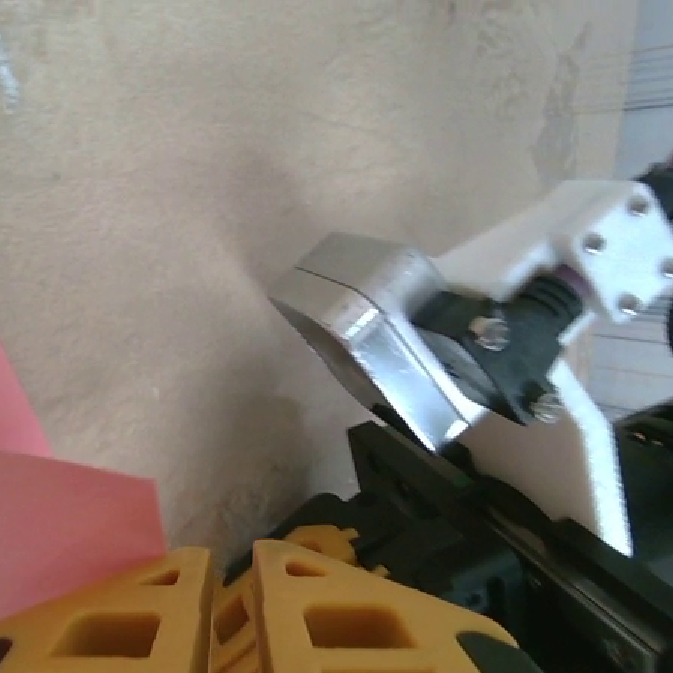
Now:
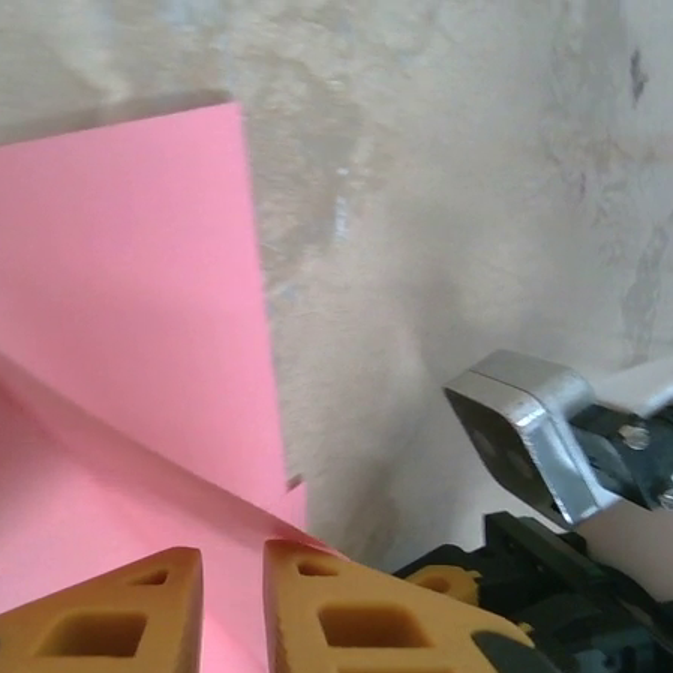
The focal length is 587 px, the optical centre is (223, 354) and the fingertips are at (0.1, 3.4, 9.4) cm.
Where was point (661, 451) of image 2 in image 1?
[528, 345]
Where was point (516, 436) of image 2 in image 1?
[345, 352]
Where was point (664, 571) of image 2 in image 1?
[557, 486]
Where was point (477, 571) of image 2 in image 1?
[354, 529]
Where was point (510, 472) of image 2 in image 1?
[364, 393]
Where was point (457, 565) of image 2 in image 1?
[331, 523]
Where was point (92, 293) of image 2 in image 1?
out of view
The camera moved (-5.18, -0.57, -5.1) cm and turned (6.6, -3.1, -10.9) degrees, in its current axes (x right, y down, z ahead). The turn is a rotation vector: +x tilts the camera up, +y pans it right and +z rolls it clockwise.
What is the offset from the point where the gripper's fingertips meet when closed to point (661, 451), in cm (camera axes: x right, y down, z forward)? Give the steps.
Same point in image 1: (528, 345)
Lens distortion: small
Without the rotation = (528, 345) rotated by (-6.6, 3.1, 10.9) degrees = (562, 477)
Parallax in x = 562 - 661 = -99 px
Pixels from centre = 562 - 223 = 339 px
Depth = (focal length * move right - pixels from centre * move ahead) / parallax = (587 * (-5.18) - 339 * (-5.1)) / (-99) = (-3040.66 - (-1728.9)) / (-99) = -1311.76 / (-99) = 13.3 cm
Right of the camera ≈ 10.1 cm
Down from the camera ≈ 2.2 cm
From the fingertips = (right, down, depth) - fingertips = (10.1, 2.2, 13.3) - (0.1, 3.4, 9.4) = (10.0, -1.2, 3.9) cm
Between the fingers? no
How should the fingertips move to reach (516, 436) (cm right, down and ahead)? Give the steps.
Same point in image 1: (345, 352)
Lens distortion: small
Without the rotation = (345, 352) rotated by (-6.6, 3.1, 10.9) degrees = (371, 447)
Parallax in x = 371 - 516 = -145 px
Pixels from centre = 371 - 223 = 148 px
Depth = (focal length * move right - pixels from centre * move ahead) / parallax = (587 * (-5.18) - 148 * (-5.1)) / (-145) = (-3040.66 - (-754.8)) / (-145) = -2285.86 / (-145) = 15.8 cm
Right of the camera = (x - centre x) * depth / focal length = (516 - 223) * 15.8 / 587 = 7.9 cm
Down from the camera = (y - centre y) * depth / focal length = (436 - 354) * 15.8 / 587 = 2.2 cm
From the fingertips = (right, down, depth) - fingertips = (7.9, 2.2, 15.8) - (0.1, 3.4, 9.4) = (7.8, -1.2, 6.4) cm
Between the fingers? no
